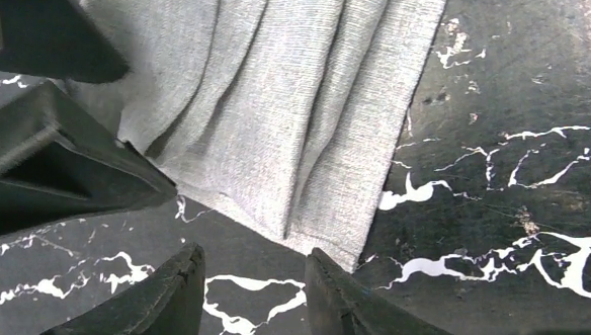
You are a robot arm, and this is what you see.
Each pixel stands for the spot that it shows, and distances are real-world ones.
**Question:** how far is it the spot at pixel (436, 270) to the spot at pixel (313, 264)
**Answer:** 8.6 cm.

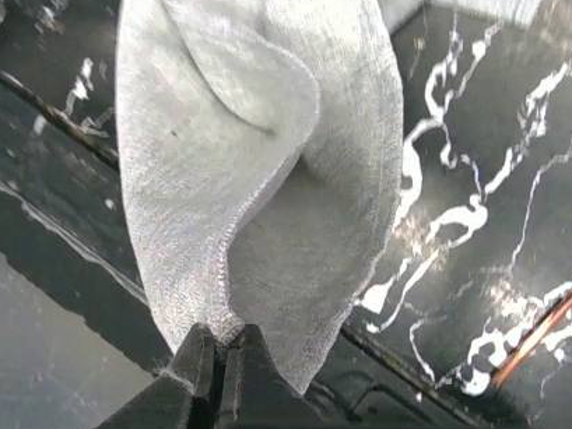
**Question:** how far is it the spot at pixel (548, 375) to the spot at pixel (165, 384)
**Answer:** 32.3 cm.

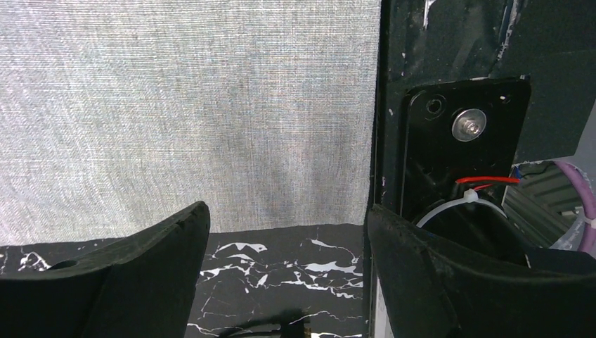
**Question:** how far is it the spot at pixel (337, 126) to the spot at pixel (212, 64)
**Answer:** 7.6 cm.

